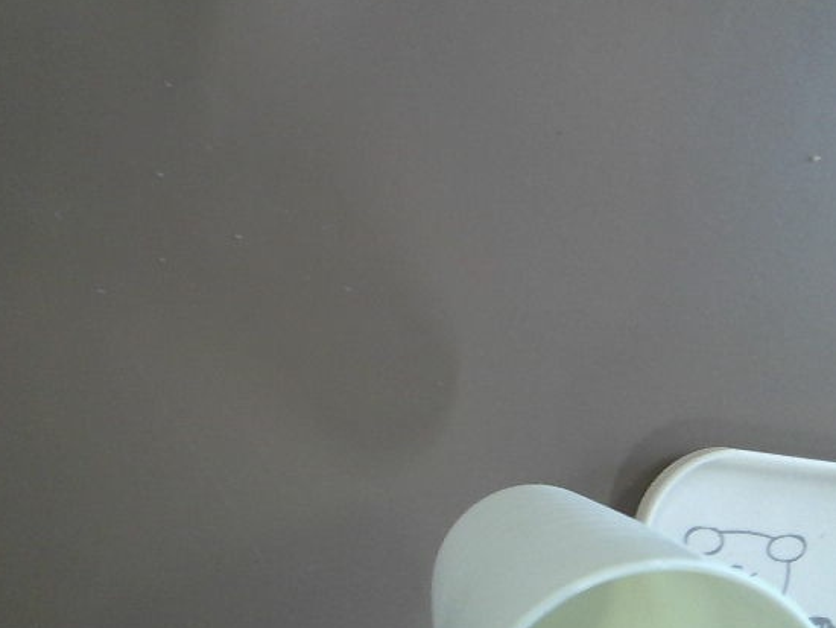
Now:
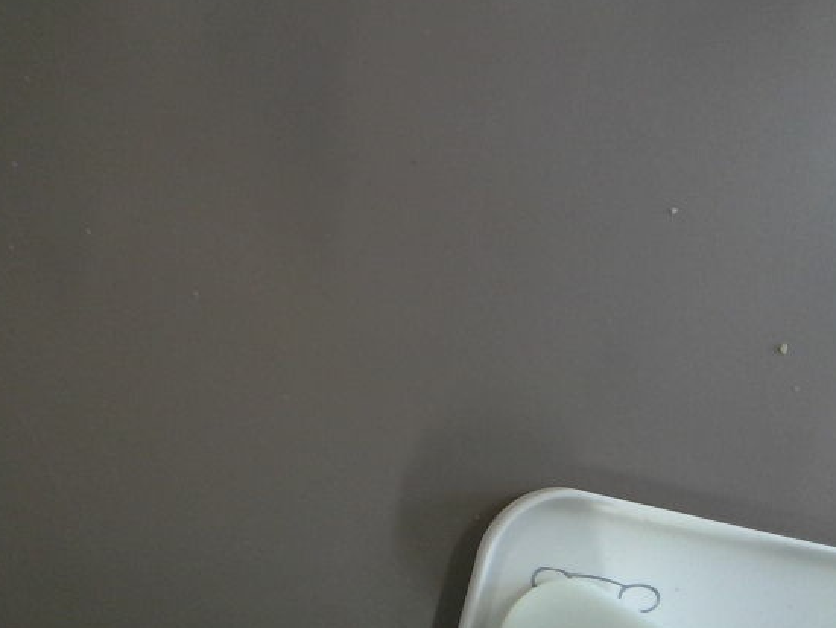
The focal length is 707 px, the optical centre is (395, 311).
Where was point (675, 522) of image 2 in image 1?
[826, 471]
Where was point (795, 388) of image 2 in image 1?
out of view
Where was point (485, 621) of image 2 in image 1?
hidden
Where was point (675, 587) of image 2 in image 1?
[820, 534]
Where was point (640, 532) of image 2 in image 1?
[790, 484]
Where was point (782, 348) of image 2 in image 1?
out of view
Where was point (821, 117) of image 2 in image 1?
out of view
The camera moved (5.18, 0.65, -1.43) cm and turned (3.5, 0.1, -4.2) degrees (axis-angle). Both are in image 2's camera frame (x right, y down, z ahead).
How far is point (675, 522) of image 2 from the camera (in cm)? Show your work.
Same point in image 1: (826, 471)
Lens distortion: small
Corrected for the turn = (826, 471) rotated by (-3.5, -0.1, 4.2) degrees = (817, 549)
Parallax in x = 817 - 675 = 142 px
Pixels from centre = 817 - 395 = 422 px
Depth = (focal length * move right - pixels from centre * move ahead) / parallax = (707 * 5.18 - 422 * (-1.43)) / 142 = (3662.26 - (-603.46)) / 142 = 4265.72 / 142 = 30.0 cm
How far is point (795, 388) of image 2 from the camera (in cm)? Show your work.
Same point in image 1: out of view, so can't triangulate
Estimated depth: about 31.4 cm
